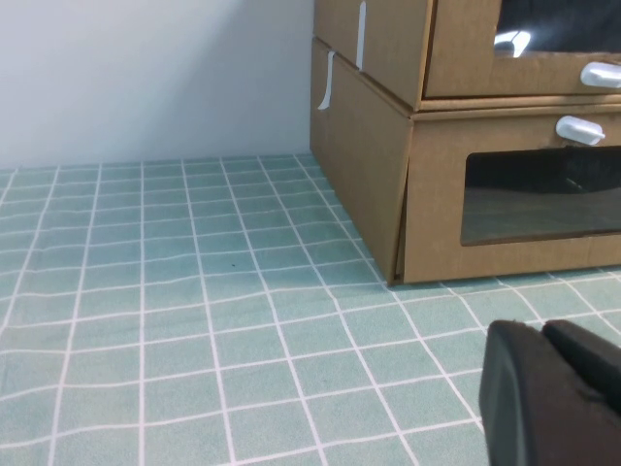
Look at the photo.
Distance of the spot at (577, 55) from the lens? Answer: 44.0 cm
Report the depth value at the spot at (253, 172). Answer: 75.8 cm
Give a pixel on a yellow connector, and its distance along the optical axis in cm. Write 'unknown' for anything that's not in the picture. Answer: unknown
